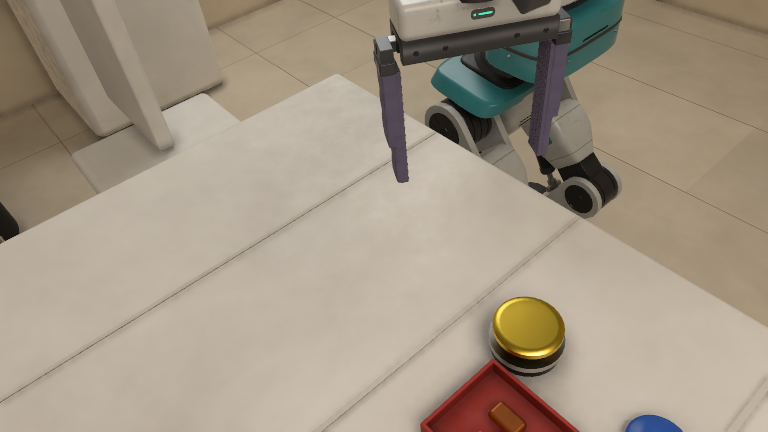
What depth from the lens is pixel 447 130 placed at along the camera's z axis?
52.93 inches

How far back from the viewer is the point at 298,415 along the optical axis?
0.761 m

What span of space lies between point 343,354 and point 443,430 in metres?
0.182

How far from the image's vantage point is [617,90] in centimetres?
249.6

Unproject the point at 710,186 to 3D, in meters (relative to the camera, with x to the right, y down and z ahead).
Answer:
(1.168, -0.105, 2.034)

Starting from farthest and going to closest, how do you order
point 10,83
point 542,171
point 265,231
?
1. point 10,83
2. point 542,171
3. point 265,231

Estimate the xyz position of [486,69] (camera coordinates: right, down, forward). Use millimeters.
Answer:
(235, -336, 1306)

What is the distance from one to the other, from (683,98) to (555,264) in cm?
190.0

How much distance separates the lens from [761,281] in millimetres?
1732

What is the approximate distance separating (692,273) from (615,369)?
1195 millimetres

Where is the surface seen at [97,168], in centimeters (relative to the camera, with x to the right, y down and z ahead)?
(-82.1, -13.6, 163.0)

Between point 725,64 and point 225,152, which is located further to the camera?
point 725,64

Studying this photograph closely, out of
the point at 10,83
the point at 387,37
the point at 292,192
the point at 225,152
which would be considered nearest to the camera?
the point at 387,37

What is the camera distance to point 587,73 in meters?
2.610

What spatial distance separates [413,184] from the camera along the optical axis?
3.502ft

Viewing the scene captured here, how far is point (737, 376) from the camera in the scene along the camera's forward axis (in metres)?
0.749

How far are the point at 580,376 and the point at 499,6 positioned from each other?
534 mm

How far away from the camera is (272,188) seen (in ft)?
3.585

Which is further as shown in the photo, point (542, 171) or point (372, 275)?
point (542, 171)

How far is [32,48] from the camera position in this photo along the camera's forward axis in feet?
8.864

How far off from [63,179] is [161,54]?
2.229 ft

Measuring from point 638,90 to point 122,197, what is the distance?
7.169 feet

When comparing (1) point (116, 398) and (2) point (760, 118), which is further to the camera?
(2) point (760, 118)
